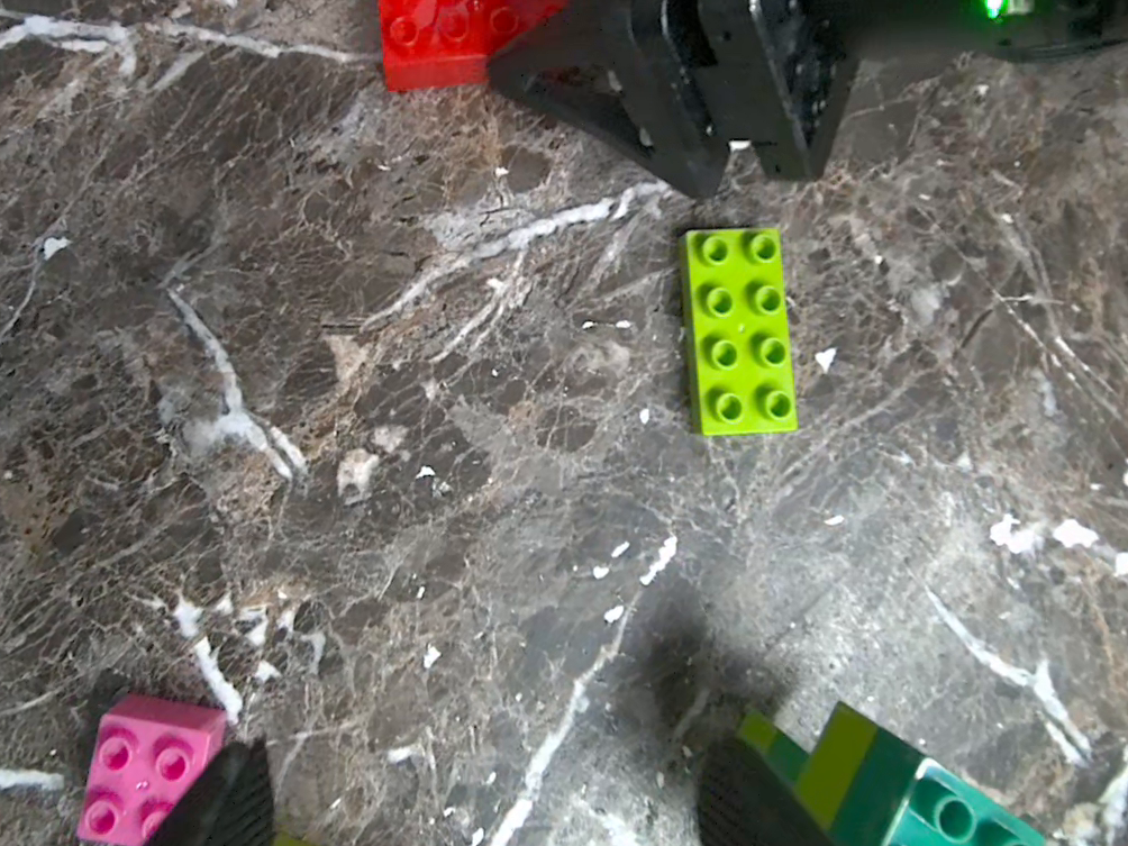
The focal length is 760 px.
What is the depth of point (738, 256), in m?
0.252
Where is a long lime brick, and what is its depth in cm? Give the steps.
Position in the image: (739, 330)
Opposite edges: (729, 230), (745, 435)
Span in pixels = √((745 − 729)² + (435 − 230)²) = 206 px
Actual span ≈ 6.4 cm
Distance = focal length × actual span ÷ span in pixels = 760 × 6.4 ÷ 206 = 23.6 cm
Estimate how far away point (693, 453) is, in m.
0.253
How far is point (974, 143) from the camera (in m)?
0.272
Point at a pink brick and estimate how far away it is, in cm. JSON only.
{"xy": [147, 772], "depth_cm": 21.4}
